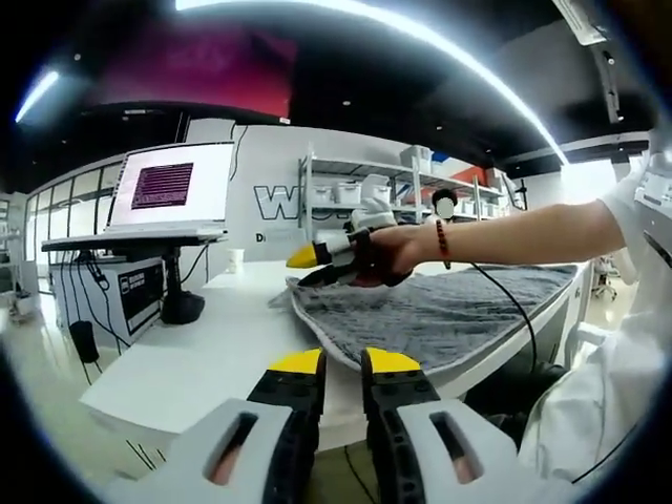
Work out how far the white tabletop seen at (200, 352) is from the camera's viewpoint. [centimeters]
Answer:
17
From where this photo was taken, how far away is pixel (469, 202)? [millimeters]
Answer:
3540
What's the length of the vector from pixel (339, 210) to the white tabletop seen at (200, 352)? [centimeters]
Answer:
267
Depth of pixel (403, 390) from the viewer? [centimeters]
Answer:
7
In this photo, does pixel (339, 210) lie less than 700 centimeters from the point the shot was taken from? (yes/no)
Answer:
Yes.
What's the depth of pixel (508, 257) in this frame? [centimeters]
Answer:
22
